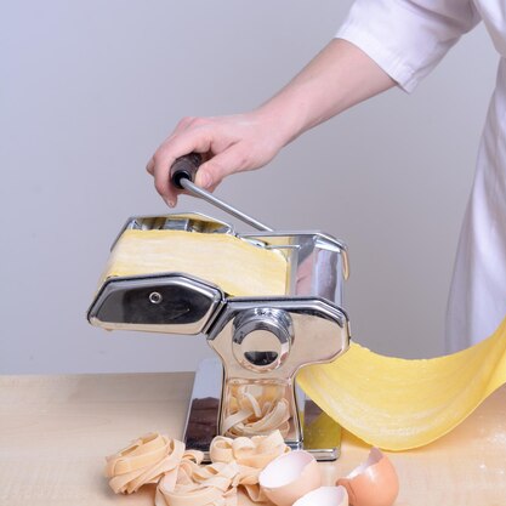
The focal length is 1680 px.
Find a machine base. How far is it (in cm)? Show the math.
Location: (210, 411)
Edges: (191, 402), (340, 441)
Span in pixels = √((340 − 191)² + (441 − 402)²) = 154 px
Physical span ≈ 12.4 cm
Depth = focal length × physical span / span in pixels = 1680 × 12.4 / 154 = 135.3 cm
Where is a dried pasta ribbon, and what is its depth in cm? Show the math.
Location: (142, 462)
Edges: (108, 482), (181, 442)
Span in pixels = √((181 − 108)² + (482 − 442)²) = 83 px
Physical span ≈ 6.1 cm
Depth = focal length × physical span / span in pixels = 1680 × 6.1 / 83 = 123.5 cm
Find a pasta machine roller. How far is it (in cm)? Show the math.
Location: (243, 327)
Edges: (148, 217), (337, 455)
Span in pixels = √((337 − 148)² + (455 − 217)²) = 304 px
Physical span ≈ 23.2 cm
Depth = focal length × physical span / span in pixels = 1680 × 23.2 / 304 = 128.2 cm
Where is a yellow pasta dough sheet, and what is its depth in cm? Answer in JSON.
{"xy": [453, 386], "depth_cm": 134.6}
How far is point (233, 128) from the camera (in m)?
1.557
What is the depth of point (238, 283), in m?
1.283
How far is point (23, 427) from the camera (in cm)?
134.9
